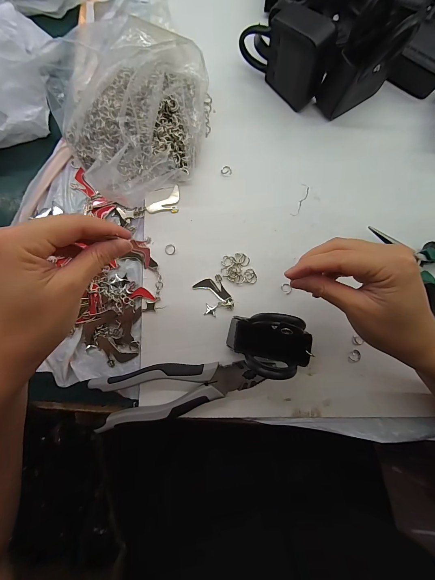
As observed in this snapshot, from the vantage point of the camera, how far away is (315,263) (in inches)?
8.15

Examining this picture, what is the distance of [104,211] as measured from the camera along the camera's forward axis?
30.8cm

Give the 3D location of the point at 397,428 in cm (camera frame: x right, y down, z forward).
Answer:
(19.1, 14.7, 27.7)

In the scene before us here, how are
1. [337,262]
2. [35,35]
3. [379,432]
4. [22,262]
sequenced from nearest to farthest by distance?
[22,262] < [337,262] < [379,432] < [35,35]

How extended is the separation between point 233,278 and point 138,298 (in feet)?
0.371

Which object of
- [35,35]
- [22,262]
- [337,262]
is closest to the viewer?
[22,262]

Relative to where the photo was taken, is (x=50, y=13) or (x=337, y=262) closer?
(x=337, y=262)

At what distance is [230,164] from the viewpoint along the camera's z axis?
0.317 m

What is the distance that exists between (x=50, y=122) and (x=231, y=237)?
26.8 cm

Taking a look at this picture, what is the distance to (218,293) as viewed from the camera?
0.985 ft

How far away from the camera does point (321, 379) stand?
288 millimetres

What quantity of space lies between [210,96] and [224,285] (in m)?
0.240

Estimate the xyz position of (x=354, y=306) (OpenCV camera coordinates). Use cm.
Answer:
(10.6, 1.2, 20.3)

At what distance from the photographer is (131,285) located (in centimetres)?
30.4

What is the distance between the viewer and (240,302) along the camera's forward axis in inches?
11.83

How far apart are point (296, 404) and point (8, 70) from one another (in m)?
0.483

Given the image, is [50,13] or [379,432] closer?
[379,432]

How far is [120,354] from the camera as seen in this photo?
0.295 metres

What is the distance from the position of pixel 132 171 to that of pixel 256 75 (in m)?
0.197

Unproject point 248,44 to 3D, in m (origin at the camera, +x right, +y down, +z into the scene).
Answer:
(0.037, -0.292, 0.310)

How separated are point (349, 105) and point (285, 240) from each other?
17.7 centimetres

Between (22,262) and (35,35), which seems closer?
(22,262)

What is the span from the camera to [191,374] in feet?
0.902
